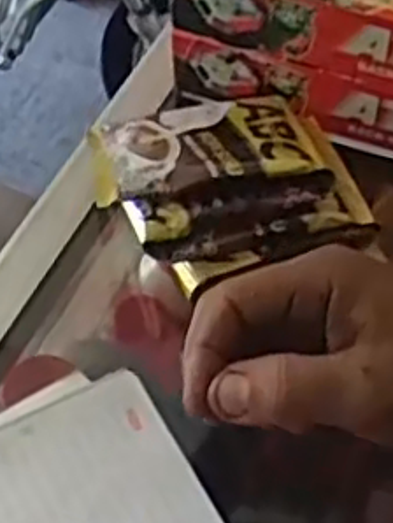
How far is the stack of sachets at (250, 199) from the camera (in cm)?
48.6
